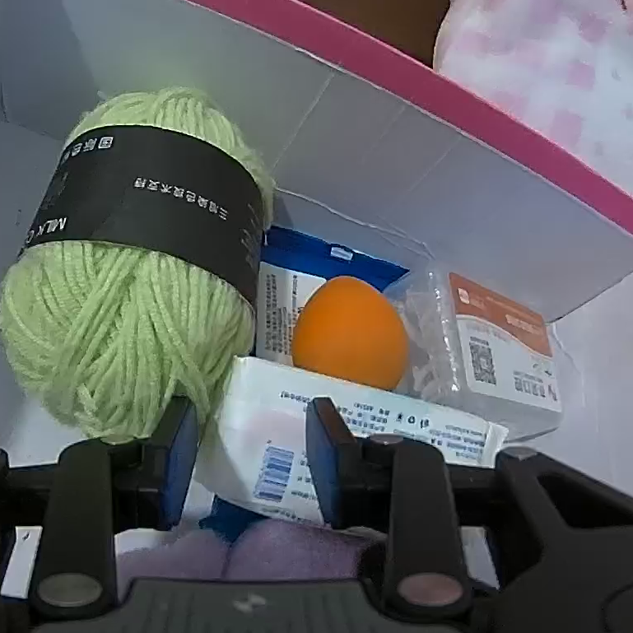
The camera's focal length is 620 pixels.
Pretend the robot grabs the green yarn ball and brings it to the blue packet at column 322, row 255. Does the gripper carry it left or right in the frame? Right.
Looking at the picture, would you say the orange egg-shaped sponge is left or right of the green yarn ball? Right.
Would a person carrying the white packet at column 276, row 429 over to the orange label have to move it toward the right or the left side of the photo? Right.
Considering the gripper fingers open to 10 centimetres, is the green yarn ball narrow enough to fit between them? Yep.
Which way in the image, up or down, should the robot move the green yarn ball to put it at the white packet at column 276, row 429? Down.
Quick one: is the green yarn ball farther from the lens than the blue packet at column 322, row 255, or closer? Closer.
